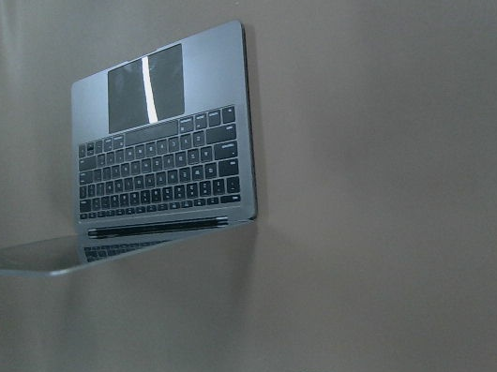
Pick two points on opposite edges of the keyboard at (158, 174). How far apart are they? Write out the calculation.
Physical size ≈ 10.3 cm
Edges: (152, 126), (163, 211)
Size in the image = sqrt((163 - 152)^2 + (211 - 126)^2) = 86 px
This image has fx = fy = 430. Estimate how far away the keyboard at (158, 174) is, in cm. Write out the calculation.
Distance = focal length * physical size / size in the image = 430 * 10.3 / 86 = 51.5 cm
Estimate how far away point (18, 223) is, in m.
0.686
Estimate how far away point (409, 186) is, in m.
0.357
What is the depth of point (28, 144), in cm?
68.5
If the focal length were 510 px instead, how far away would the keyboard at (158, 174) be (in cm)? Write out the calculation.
Distance = focal length * physical size / size in the image = 510 * 10.3 / 86 = 61.1 cm
